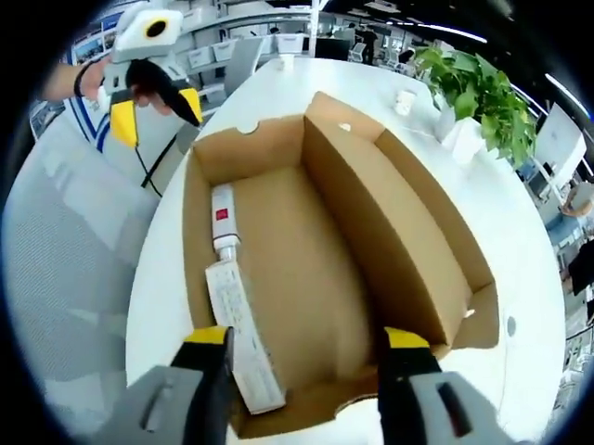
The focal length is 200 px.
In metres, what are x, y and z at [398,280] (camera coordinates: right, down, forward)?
(0.077, 0.035, 0.146)

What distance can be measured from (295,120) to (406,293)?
233 mm

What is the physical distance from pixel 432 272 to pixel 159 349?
0.964ft

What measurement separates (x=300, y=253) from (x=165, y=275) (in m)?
0.175

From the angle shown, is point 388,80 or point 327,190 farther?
point 388,80

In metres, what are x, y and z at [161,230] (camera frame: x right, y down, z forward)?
(-0.209, -0.012, 0.229)

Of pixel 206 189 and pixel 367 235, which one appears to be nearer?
pixel 367 235

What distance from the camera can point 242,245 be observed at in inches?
8.61

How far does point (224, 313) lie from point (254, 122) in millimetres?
397

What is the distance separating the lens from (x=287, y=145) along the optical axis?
9.82 inches

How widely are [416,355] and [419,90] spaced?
1290mm

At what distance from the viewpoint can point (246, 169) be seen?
0.840ft

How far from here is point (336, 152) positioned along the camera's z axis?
0.186 meters

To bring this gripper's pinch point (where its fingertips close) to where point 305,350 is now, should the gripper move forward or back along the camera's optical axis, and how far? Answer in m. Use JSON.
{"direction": "forward", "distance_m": 0.040}

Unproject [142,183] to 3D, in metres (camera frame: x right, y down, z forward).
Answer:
(-1.432, -0.488, 1.222)

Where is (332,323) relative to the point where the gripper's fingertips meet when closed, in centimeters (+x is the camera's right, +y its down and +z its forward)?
(1.6, 3.0, 5.5)

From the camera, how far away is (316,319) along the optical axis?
18.4cm

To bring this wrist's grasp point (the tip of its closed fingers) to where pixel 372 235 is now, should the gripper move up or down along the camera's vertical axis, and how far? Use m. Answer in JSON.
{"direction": "up", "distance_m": 0.058}

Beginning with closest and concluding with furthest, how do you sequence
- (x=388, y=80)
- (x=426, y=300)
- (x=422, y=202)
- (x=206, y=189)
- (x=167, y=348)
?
(x=426, y=300)
(x=167, y=348)
(x=206, y=189)
(x=422, y=202)
(x=388, y=80)

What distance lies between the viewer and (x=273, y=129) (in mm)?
220

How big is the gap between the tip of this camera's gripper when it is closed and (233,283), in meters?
0.070

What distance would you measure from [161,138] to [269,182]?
194.1cm

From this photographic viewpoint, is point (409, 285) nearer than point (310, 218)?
Yes

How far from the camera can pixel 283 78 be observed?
1.872 feet

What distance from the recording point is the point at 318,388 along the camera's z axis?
134 millimetres

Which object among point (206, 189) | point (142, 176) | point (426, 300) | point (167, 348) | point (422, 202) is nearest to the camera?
point (426, 300)

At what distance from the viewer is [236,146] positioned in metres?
0.220
